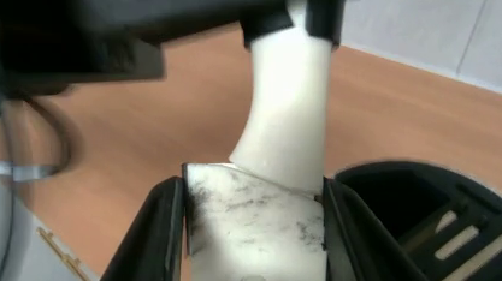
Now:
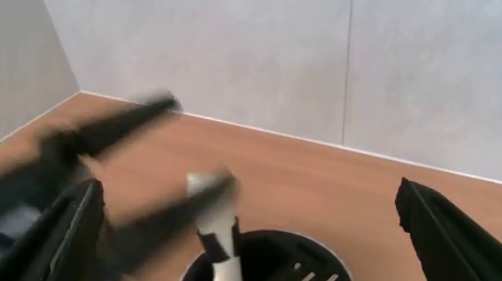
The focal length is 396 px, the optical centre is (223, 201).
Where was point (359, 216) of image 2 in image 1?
[473, 161]
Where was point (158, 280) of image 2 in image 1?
hidden
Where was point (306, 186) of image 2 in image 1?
[407, 118]
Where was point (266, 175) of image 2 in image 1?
[359, 101]
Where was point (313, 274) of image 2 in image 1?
[477, 224]
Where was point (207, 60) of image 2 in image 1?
out of view
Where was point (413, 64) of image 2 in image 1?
out of view
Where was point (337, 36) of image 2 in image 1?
out of view
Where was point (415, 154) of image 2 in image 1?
out of view
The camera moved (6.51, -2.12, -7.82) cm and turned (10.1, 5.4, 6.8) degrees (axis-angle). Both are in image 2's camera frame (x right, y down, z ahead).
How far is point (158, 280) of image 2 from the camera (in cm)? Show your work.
In image 1: hidden, so can't triangulate
Depth: about 62.0 cm
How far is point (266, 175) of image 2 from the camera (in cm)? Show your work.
In image 1: (359, 101)
Lens distortion: small
Corrected for the turn = (359, 101) rotated by (-10.1, -5.4, -6.8) degrees = (307, 162)
Shift in x = 307 - 266 = 41 px
Pixels from centre = 307 - 223 = 84 px
Depth = (focal length * move right - pixels from centre * move ahead) / shift = (396 * 6.51 - 84 * (-7.82)) / 41 = (2577.96 - (-656.88)) / 41 = 3234.84 / 41 = 78.9 cm
